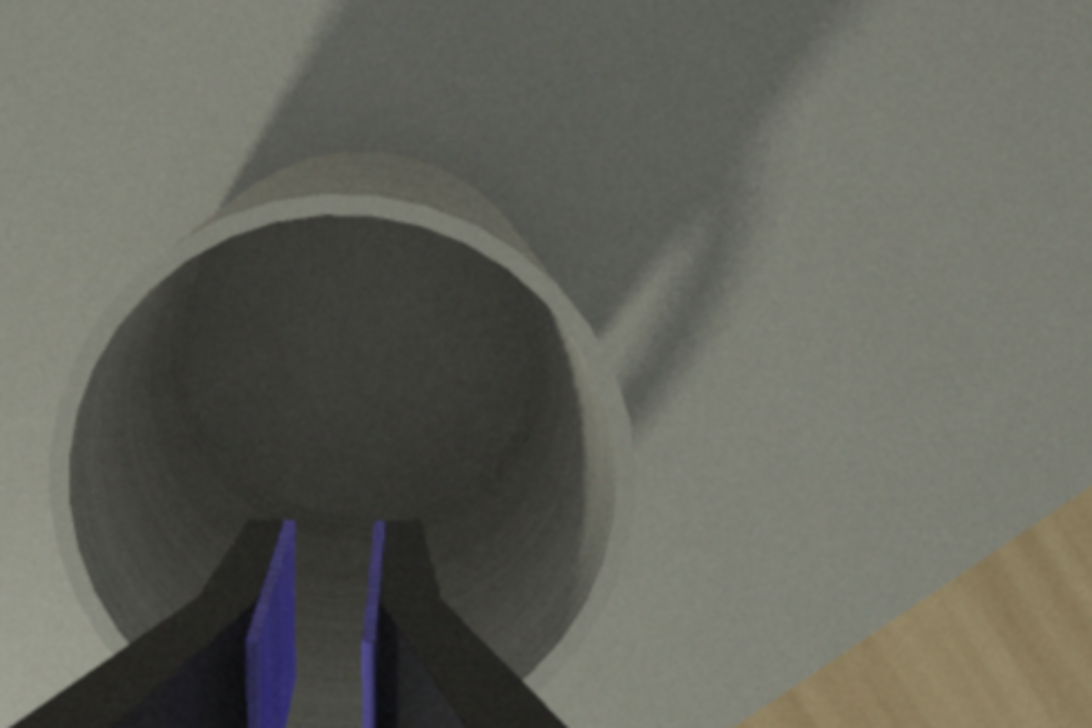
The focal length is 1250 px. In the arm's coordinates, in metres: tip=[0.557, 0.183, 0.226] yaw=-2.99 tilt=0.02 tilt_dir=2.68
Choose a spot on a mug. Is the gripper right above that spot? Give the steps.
Mug: pixel (347, 425)
Spot straight below the gripper: (365, 344)
Offset right in the picture ≈ -0.005 m
Offset up in the picture ≈ -0.018 m
Picture right, in the arm's axes = (cos(yaw), sin(yaw)) = (cos(-2.99), sin(-2.99)) = (-0.989, -0.151)
Picture up, in the arm's axes = (-sin(yaw), cos(yaw)) = (0.151, -0.989)
Move = offset right × picture right + offset up × picture up = -0.005 × (-0.989, -0.151) + (-0.018) × (0.151, -0.989) = (0.002, 0.019) m
New position = tip + move = (0.557, 0.183) + (0.002, 0.019) = (0.559, 0.202) m
Length of the move = √(0.002² + 0.019²) = 0.019 m
Lined up (within 0.02 m)? 0.019 < 0.02, so yes
